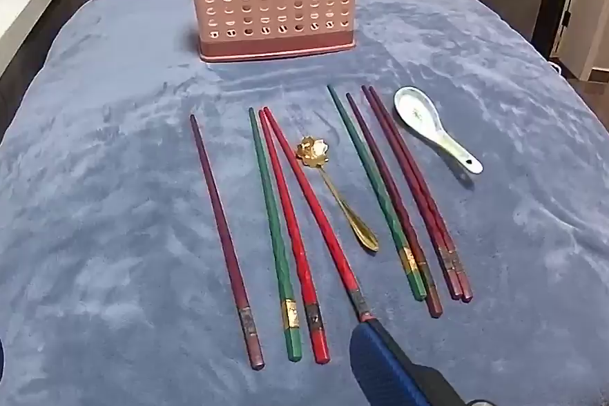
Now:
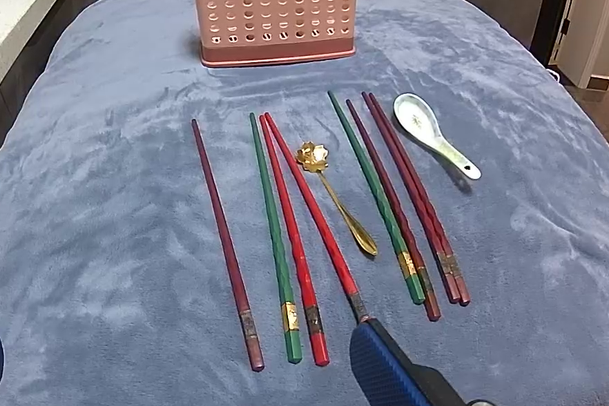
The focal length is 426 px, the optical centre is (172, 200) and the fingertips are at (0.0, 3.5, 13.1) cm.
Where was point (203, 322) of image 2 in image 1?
[202, 319]
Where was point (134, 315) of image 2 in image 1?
[133, 312]
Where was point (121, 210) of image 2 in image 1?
[120, 207]
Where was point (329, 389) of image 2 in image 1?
[330, 387]
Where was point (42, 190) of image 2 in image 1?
[40, 188]
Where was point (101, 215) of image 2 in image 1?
[99, 211]
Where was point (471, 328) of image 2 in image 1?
[474, 324]
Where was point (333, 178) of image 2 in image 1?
[334, 173]
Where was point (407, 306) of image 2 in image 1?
[408, 303]
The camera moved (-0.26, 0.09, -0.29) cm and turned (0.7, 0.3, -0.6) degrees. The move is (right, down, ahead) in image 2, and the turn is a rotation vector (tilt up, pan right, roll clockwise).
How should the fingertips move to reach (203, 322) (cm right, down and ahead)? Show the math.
Match in image 1: (202, 319)
Lens distortion: small
With the camera's turn undone = (202, 319) rotated by (-0.7, -0.3, 0.6) degrees = (199, 325)
Disparity in x = 199 - 203 = -4 px, too small to triangulate
Depth ≈ 26.7 cm
Right of the camera ≈ 2.0 cm
Down from the camera ≈ 7.9 cm
From the fingertips = (right, down, depth) - fingertips = (2.0, 7.9, 26.7) - (0.0, 3.5, 13.1) = (2.0, 4.4, 13.6) cm
Between the fingers? no
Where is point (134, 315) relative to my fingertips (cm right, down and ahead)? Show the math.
Match in image 1: (133, 312)
Lens distortion: small
With the camera's turn undone = (133, 312) rotated by (-0.7, -0.3, 0.6) degrees = (129, 317)
Disparity in x = 129 - 134 = -5 px, too small to triangulate
Depth ≈ 27.8 cm
Right of the camera ≈ -2.6 cm
Down from the camera ≈ 7.7 cm
From the fingertips = (right, down, depth) - fingertips = (-2.6, 7.7, 27.8) - (0.0, 3.5, 13.1) = (-2.6, 4.2, 14.7) cm
Between the fingers? no
